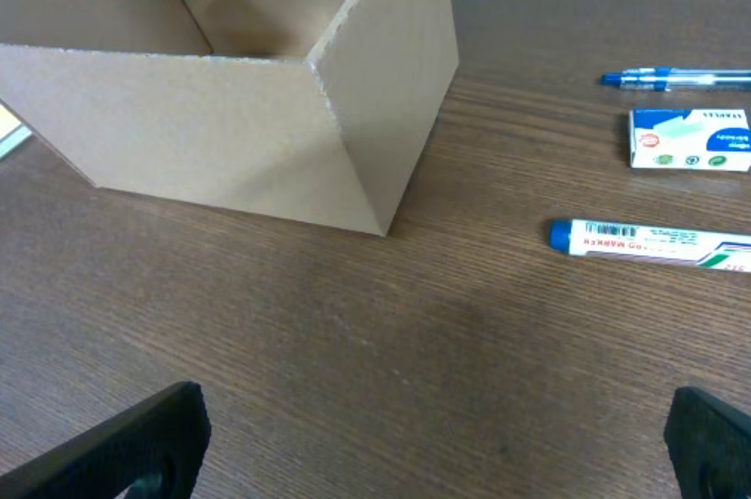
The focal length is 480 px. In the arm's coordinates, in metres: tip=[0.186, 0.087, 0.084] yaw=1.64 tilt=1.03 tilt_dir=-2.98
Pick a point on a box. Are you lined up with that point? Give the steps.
Box: pixel (237, 91)
Going straight down, the gripper lands at: (480, 473)
Offset right in the picture ≈ -0.074 m
Offset up in the picture ≈ 0.112 m
Picture right, in the arm's axes = (cos(yaw), sin(yaw)) = (cos(1.64), sin(1.64)) = (-0.069, 0.998)
Picture up, in the arm's axes = (-sin(yaw), cos(yaw)) = (-0.998, -0.069)
Move = offset right × picture right + offset up × picture up = -0.074 × (-0.069, 0.998) + 0.112 × (-0.998, -0.069) = (-0.107, -0.082) m
Goal = tip + move = (0.186, 0.087) + (-0.107, -0.082) = (0.079, 0.005) m
Length of the move = √((-0.107)² + (-0.082)²) = 0.135 m
Lined up (within 0.02 m)? 0.135 ≥ 0.02, so no
